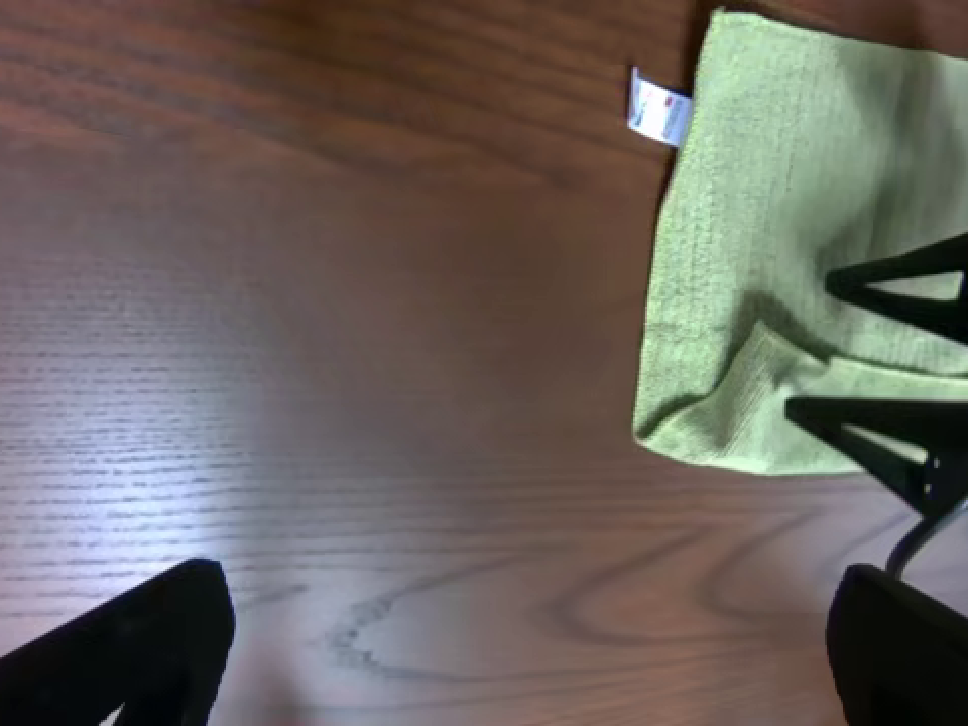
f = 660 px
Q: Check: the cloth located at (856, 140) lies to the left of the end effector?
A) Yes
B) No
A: B) No
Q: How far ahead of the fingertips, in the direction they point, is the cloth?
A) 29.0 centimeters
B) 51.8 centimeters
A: A) 29.0 centimeters
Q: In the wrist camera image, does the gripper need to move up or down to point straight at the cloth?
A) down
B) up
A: B) up
